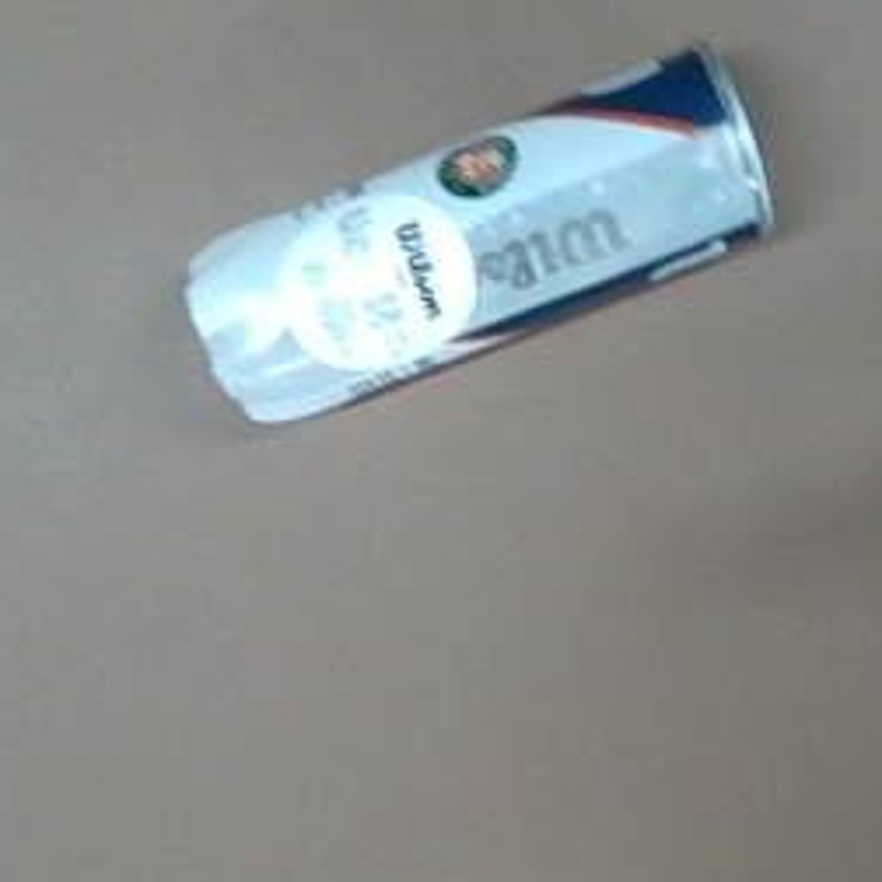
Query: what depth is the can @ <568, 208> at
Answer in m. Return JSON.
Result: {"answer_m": 0.476}
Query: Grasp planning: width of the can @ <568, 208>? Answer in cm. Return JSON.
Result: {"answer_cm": 7.1}
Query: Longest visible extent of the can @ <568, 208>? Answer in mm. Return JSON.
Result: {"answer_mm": 209}
